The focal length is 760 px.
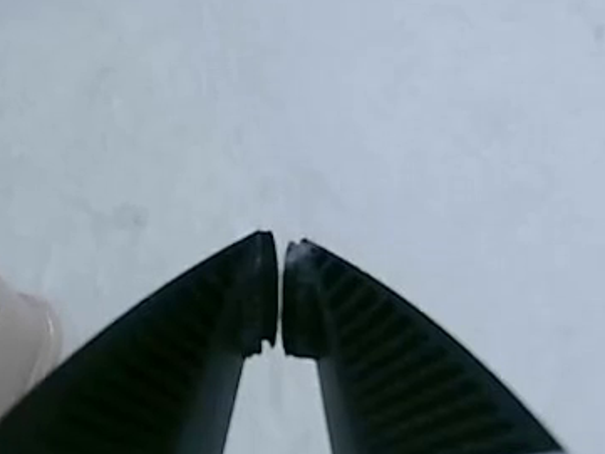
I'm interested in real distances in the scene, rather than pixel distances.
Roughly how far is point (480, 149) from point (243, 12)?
0.377 feet

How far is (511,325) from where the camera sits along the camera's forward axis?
0.835 ft

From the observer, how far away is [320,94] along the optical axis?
0.296m

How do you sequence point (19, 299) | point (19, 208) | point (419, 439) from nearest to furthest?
point (419, 439)
point (19, 299)
point (19, 208)

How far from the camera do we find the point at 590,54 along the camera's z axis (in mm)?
295

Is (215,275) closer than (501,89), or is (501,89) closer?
(215,275)

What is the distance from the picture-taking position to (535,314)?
0.838 ft

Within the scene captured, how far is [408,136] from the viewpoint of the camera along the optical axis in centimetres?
28.6

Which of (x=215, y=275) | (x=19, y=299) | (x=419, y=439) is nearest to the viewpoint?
(x=419, y=439)

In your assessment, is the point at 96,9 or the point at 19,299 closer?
the point at 19,299

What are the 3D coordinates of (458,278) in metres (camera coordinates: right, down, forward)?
(0.053, 0.018, 0.262)

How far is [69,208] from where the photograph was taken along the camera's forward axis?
11.14 inches

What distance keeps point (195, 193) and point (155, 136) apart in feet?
0.101

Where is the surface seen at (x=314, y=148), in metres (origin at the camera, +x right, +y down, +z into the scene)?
(0.004, -0.030, 0.286)

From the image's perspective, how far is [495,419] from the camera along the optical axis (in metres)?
0.094

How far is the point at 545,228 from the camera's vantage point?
0.877 feet

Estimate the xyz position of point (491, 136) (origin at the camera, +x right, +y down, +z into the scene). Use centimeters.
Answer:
(7.1, -3.4, 28.4)

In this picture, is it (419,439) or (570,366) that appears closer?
(419,439)

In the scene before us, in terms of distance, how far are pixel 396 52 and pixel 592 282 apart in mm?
115

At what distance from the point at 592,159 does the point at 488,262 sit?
0.057 m

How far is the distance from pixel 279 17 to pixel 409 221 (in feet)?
0.351

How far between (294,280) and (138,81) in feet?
0.645

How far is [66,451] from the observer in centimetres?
8.8
